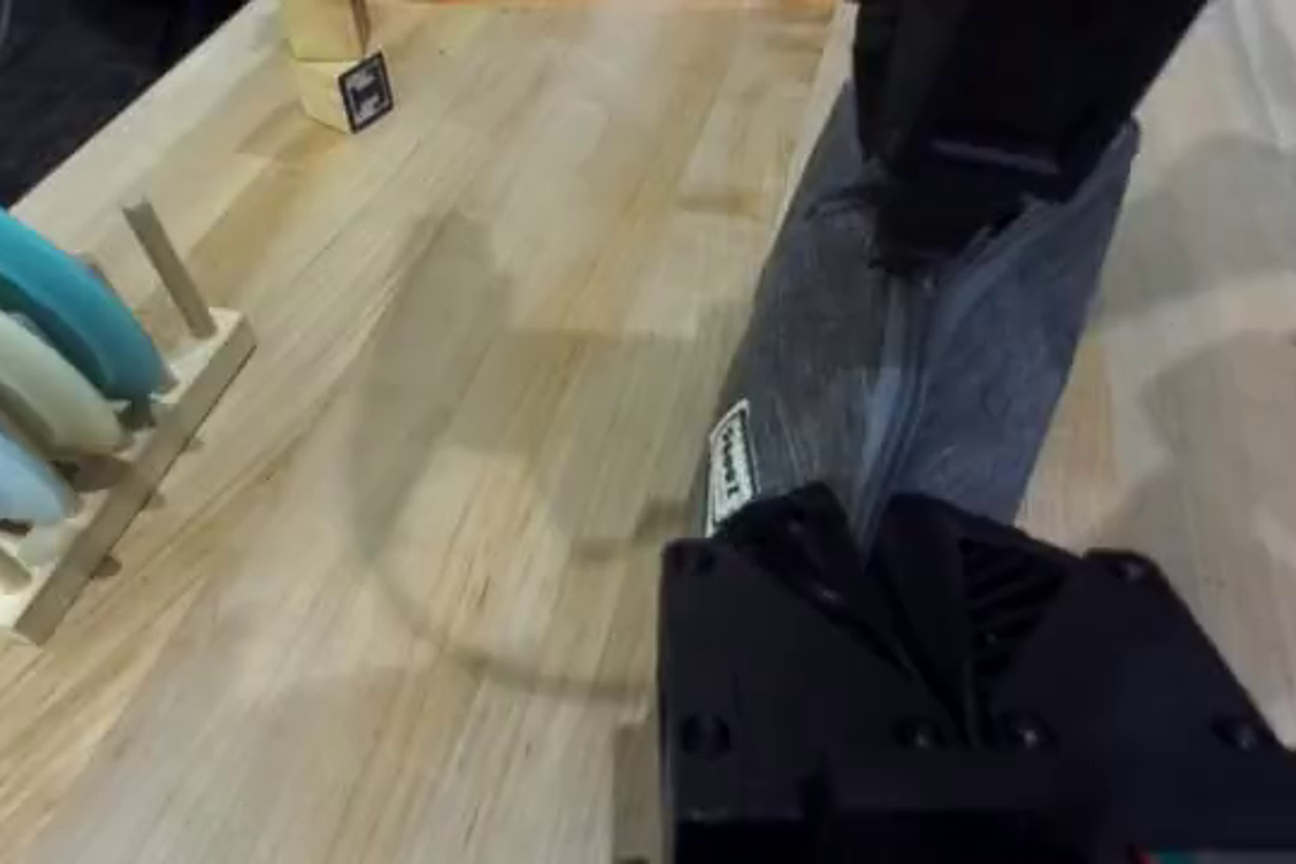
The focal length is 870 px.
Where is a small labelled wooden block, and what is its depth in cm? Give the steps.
Pixel: (344, 85)
Edge pixels: (301, 98), (389, 90)
Span in the image = sqrt((389 - 301)^2 + (98 - 90)^2) = 88 px
Actual span: about 4.0 cm
Distance = focal length * actual span / span in the image = 870 * 4.0 / 88 = 39.5 cm
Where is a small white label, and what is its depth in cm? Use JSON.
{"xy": [733, 464], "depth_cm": 22.9}
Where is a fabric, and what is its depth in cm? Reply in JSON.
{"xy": [898, 370], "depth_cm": 20.7}
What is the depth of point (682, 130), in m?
0.418
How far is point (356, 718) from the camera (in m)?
0.241
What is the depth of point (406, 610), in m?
0.261
